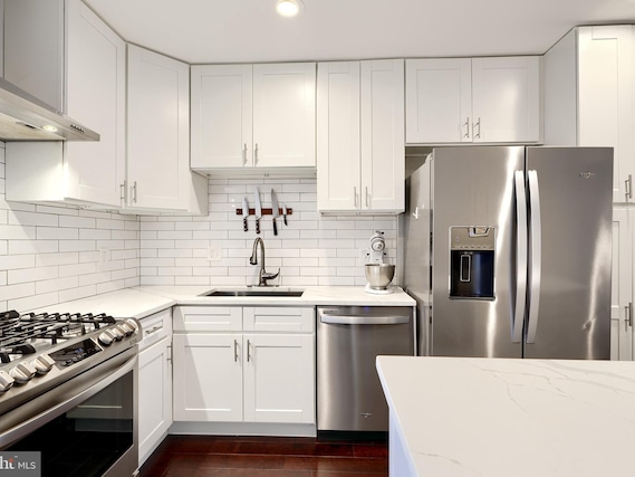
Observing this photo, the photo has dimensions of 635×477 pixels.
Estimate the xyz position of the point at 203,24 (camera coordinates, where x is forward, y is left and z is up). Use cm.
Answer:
(205, 68, 127)

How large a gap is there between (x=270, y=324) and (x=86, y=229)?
1352mm

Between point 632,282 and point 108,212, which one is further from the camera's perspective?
point 108,212

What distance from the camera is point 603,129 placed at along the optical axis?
2045 mm

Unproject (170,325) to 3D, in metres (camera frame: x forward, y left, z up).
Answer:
(2.21, 0.94, -0.56)

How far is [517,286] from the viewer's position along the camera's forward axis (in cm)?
181

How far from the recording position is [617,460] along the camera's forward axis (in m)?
0.54

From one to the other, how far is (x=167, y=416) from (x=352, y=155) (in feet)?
6.87

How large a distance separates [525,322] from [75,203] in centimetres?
254

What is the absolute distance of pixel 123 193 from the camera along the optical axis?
7.11ft

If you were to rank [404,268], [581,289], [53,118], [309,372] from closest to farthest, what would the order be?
[53,118] < [581,289] < [309,372] < [404,268]

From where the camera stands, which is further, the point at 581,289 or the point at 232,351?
the point at 232,351

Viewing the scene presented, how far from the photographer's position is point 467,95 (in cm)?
240

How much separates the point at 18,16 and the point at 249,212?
170cm

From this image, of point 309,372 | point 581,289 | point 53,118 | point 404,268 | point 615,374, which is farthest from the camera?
point 404,268

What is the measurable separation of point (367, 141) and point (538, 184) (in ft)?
3.62

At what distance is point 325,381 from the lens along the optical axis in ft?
7.30

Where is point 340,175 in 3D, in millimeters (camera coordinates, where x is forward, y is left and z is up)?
(2456, -167, 446)

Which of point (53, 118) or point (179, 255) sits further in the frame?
point (179, 255)

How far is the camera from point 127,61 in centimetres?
222

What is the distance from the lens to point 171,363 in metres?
2.22

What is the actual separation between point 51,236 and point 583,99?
3224 mm

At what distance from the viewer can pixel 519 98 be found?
2.38m
